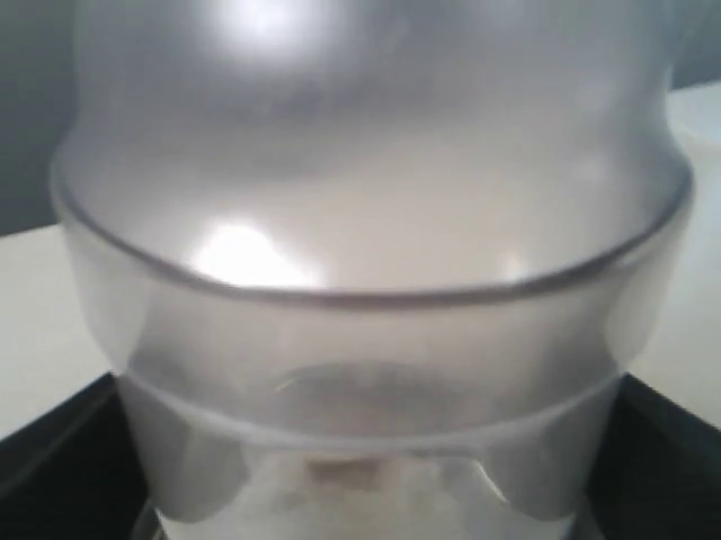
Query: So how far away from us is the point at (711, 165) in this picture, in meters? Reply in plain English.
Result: The camera is separated from the point at (711, 165) by 0.684 m.
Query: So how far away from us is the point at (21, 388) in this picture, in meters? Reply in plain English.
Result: The point at (21, 388) lies at roughly 0.342 m from the camera.
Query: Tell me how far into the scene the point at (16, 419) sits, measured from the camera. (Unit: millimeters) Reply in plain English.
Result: From the viewpoint of this photo, the point at (16, 419) is 326 mm away.
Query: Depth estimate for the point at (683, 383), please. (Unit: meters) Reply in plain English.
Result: The point at (683, 383) lies at roughly 0.386 m from the camera.
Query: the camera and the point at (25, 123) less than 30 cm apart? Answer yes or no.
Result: No
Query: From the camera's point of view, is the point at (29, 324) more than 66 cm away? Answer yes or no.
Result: No
